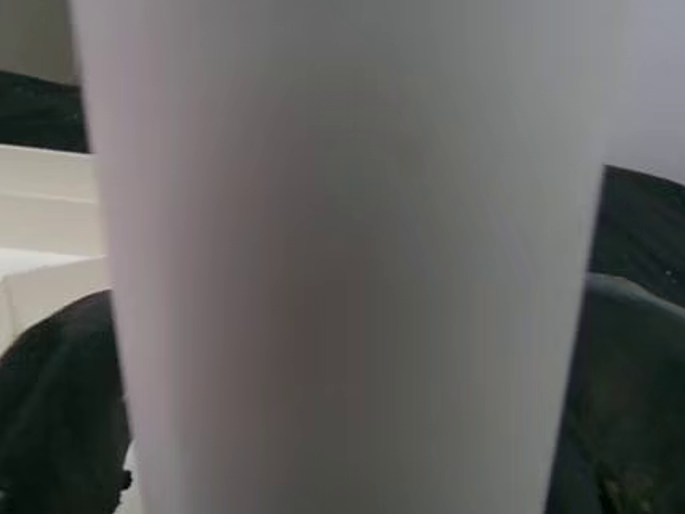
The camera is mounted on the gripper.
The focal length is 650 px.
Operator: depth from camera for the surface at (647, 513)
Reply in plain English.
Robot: It's about 6.9 centimetres away.
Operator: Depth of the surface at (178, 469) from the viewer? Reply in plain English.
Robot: Roughly 6.4 centimetres from the viewpoint.
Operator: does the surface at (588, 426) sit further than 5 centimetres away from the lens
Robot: yes
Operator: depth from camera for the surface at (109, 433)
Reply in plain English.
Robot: Approximately 6.9 centimetres.
